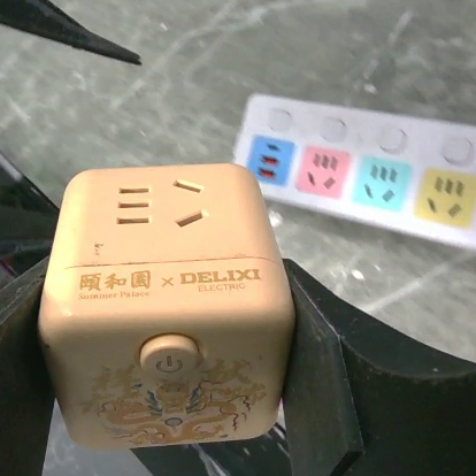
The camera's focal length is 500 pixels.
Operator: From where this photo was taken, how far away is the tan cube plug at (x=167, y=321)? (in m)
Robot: Roughly 0.102 m.
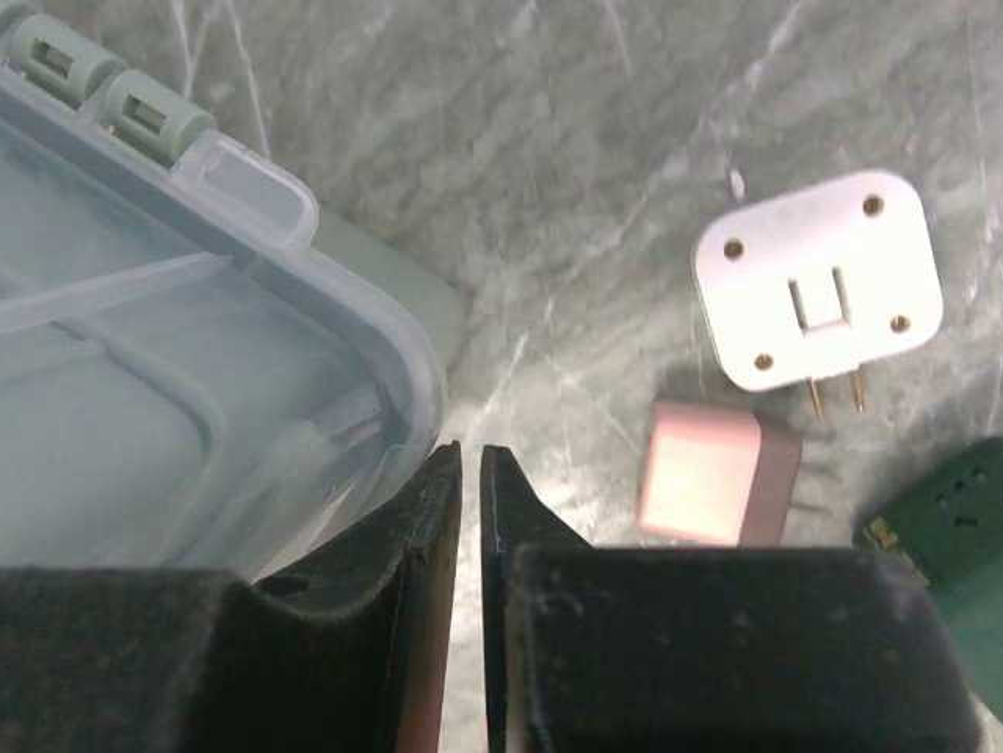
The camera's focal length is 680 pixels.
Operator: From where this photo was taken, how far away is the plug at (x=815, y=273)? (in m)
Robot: Roughly 0.200 m.
